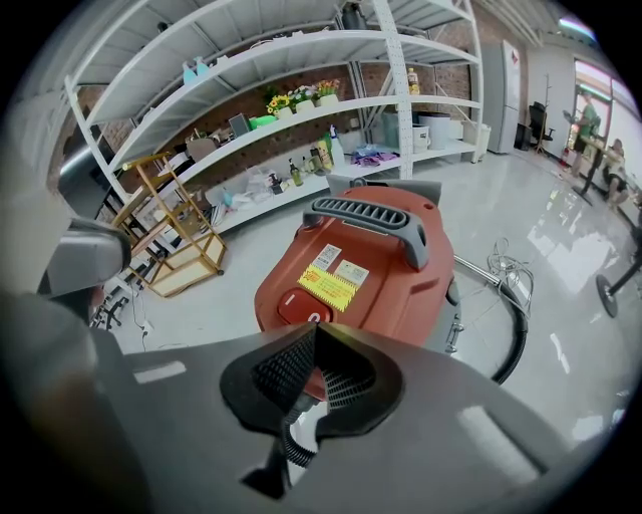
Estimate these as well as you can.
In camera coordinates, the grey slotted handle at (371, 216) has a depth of 5.2 in.
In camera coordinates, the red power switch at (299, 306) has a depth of 5.5 in.
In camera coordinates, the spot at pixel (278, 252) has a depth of 33.7 in.
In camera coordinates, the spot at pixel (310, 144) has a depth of 47.0 in.
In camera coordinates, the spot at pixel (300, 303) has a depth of 5.6 in.
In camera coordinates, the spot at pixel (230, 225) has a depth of 37.5 in.
